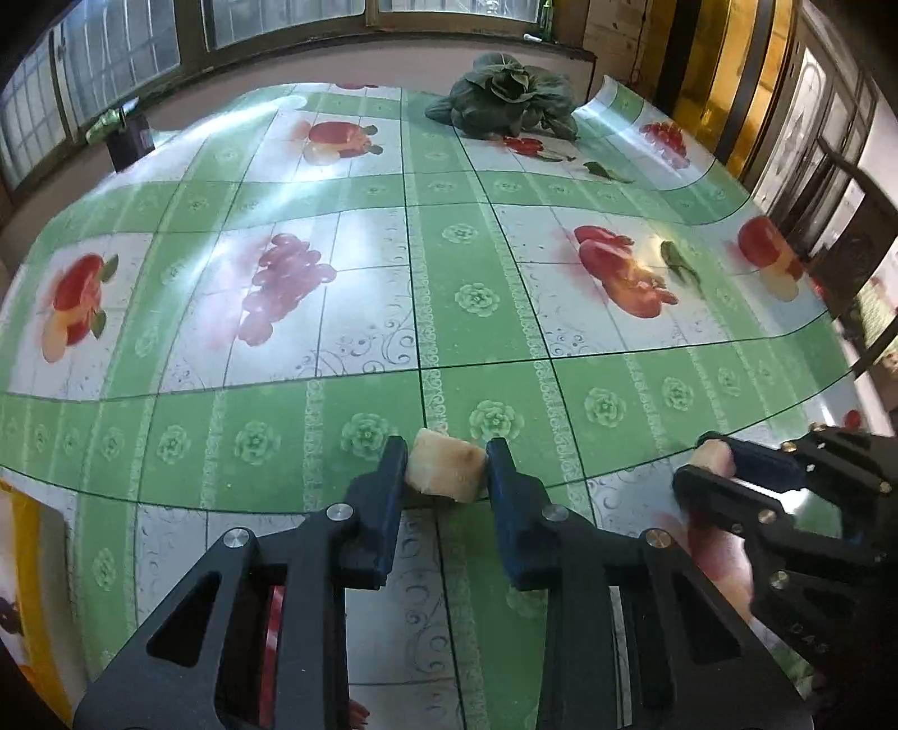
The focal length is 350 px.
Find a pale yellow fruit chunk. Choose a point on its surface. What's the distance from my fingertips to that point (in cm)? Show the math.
Where the fingertips would meet: pixel (444, 457), depth ≈ 13.1 cm
Pale yellow fruit chunk: pixel (445, 472), depth ≈ 10.5 cm
Ahead = object depth - fingertip depth = 10.5 - 13.1 = -2.6 cm
Right of the fingertips ≈ 0.0 cm
Down from the fingertips ≈ -0.2 cm
Distance = √(ahead² + right² + down²) = √((-2.6)² + 0.0² + (-0.2)²) = 2.6 cm
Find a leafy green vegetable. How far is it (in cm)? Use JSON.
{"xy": [504, 95], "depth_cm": 28.3}
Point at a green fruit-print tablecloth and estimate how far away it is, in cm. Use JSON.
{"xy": [477, 304], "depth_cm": 17.5}
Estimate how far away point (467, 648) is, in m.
0.092
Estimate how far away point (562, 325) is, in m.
0.172
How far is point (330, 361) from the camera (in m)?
0.152
